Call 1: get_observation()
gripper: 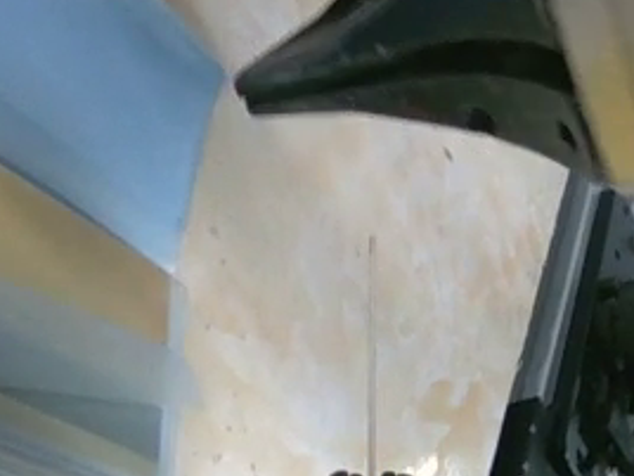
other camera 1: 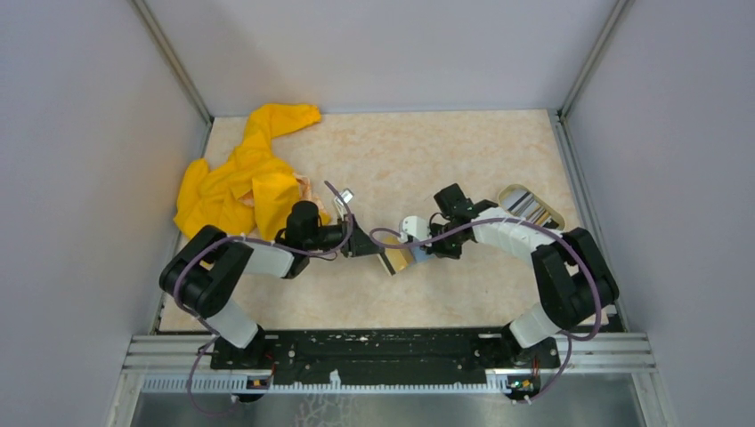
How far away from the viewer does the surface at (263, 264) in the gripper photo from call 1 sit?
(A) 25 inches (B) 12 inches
B
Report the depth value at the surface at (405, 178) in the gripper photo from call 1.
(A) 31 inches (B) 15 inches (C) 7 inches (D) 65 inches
B
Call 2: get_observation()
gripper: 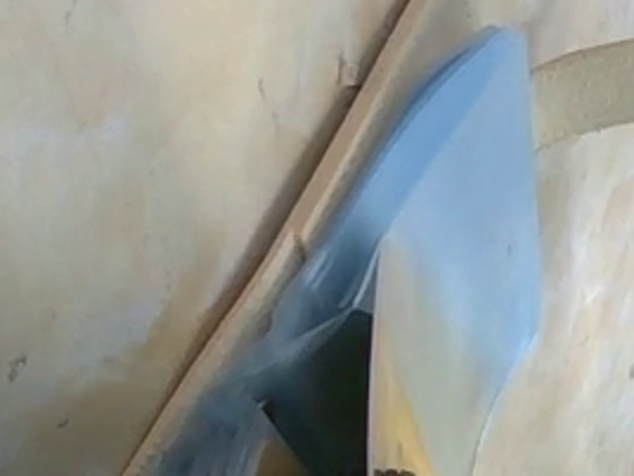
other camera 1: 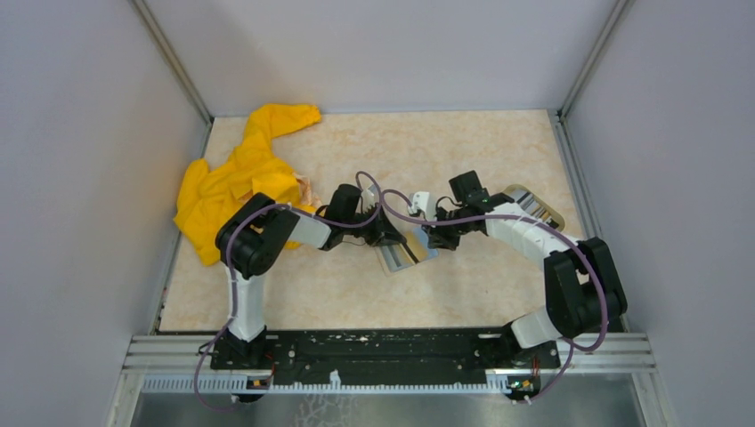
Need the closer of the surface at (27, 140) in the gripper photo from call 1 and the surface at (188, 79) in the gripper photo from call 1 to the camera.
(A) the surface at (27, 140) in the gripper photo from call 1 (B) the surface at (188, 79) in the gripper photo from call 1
A
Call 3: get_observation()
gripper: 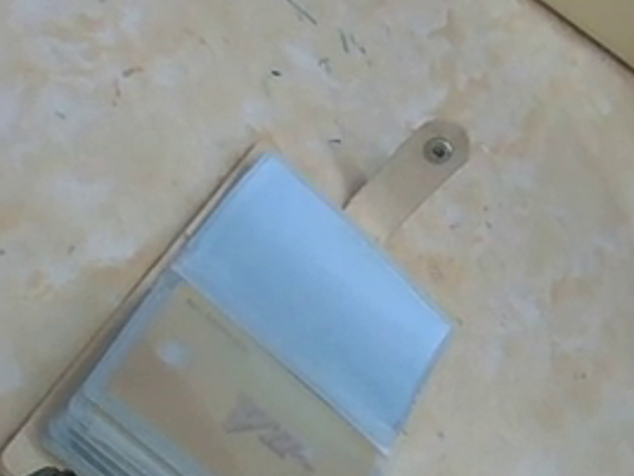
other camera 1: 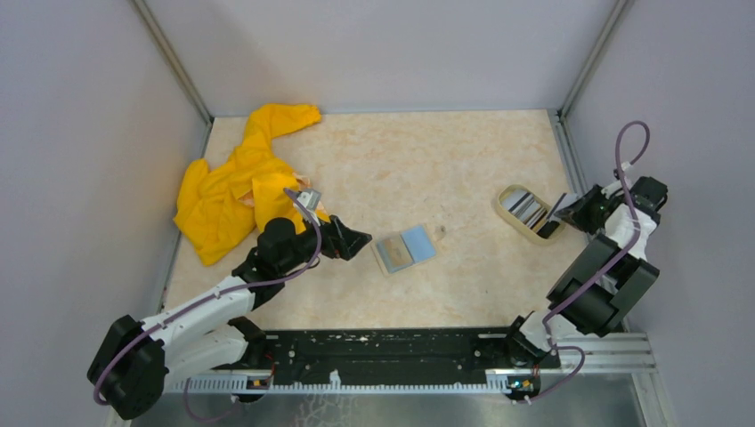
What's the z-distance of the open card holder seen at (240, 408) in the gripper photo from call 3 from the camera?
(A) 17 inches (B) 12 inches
B
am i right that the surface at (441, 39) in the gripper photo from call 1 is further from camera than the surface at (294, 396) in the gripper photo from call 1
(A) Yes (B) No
B
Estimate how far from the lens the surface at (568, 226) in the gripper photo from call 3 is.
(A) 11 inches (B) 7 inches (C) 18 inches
C
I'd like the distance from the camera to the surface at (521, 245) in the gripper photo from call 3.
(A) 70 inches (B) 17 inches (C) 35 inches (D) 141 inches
B
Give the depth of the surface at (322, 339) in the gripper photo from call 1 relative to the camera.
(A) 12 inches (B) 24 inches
A
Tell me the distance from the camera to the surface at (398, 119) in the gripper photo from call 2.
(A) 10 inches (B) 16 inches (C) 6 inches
C
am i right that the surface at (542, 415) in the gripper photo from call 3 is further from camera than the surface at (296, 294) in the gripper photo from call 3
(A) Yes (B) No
A
